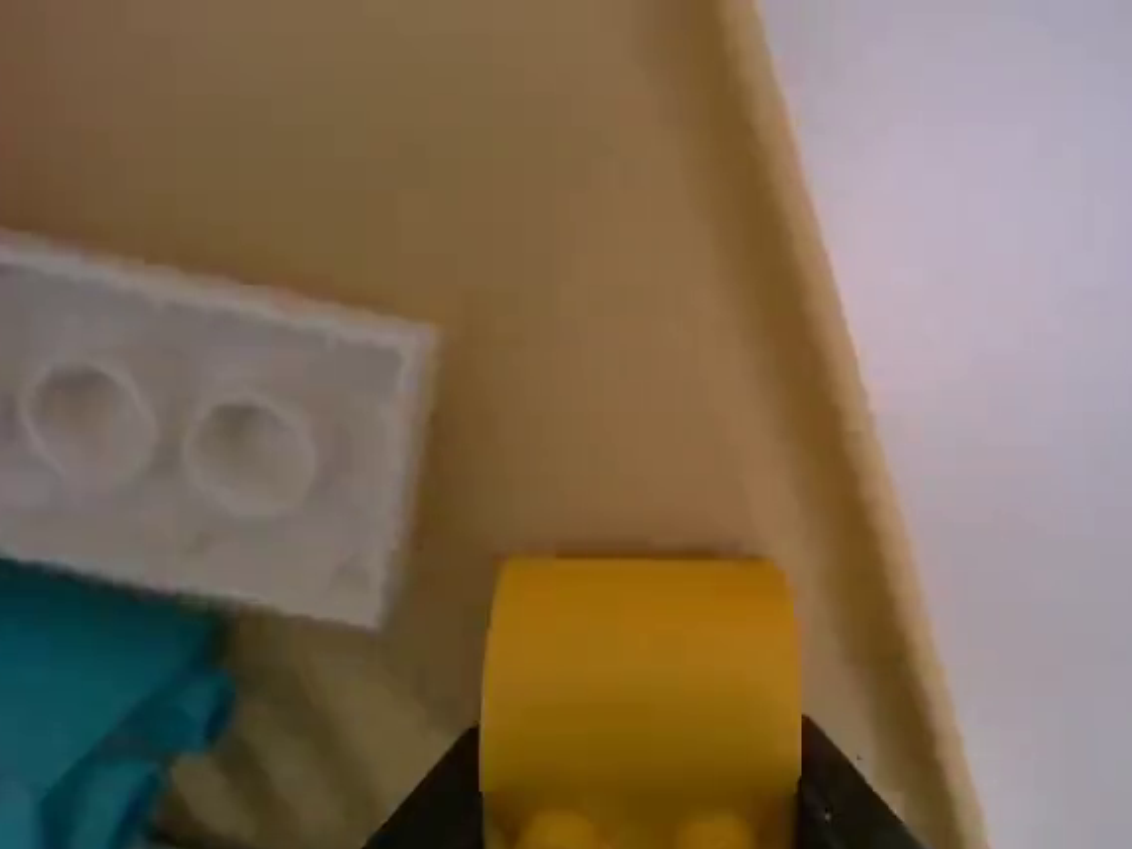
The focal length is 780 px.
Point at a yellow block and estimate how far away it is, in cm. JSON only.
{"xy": [644, 677], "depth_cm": 7.6}
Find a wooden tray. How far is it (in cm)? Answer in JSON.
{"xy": [551, 179], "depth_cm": 8.2}
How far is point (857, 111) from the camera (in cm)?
8.3
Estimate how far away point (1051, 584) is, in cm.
10.1
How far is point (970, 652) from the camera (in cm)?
10.4
